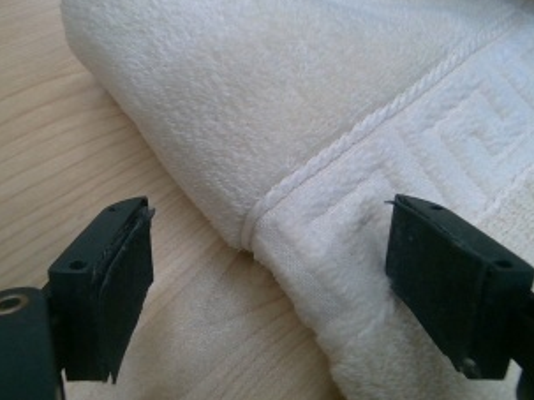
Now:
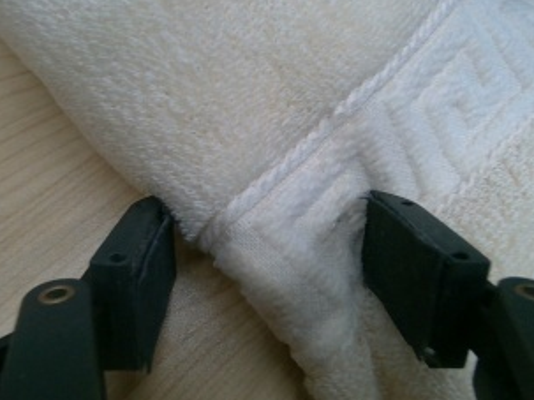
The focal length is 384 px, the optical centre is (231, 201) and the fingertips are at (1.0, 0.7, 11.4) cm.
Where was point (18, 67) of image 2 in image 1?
[116, 125]
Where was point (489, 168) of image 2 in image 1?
[514, 191]
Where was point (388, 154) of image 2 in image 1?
[407, 168]
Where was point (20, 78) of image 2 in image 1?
[120, 132]
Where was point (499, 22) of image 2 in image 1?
[516, 68]
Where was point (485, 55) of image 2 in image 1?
[500, 95]
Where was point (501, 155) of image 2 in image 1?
[525, 181]
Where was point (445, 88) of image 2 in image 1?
[460, 120]
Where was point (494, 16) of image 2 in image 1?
[511, 64]
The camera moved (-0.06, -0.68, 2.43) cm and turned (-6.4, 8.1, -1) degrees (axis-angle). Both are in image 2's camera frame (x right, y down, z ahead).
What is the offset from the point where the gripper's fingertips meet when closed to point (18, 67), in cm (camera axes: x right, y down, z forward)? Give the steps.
In image 1: (116, 125)
Lens distortion: small
With the camera's turn undone = (116, 125) rotated by (6.4, -8.1, 1) degrees = (51, 71)
Shift in x = 51 − 18 = 33 px
Pixels from centre = 51 − 231 = -180 px
Depth = (focal length × move right − pixels from centre × move ahead) ÷ shift = (384 × (-0.06) − (-180) × 2.43) ÷ 33 = (-23.04 − (-437.4)) ÷ 33 = 414.36 ÷ 33 = 12.6 cm
Right of the camera = (x − centre x) × depth ÷ focal length = (18 − 231) × 12.6 ÷ 384 = -7.0 cm
Down from the camera = (y − centre y) × depth ÷ focal length = (67 − 201) × 12.6 ÷ 384 = -4.4 cm
Offset = (right, down, depth) − fingertips = (-7.0, -4.4, 12.6) − (1.0, 0.7, 11.4) = (-8.0, -5.1, 1.2) cm
Would closing now pinch that exact spot? no
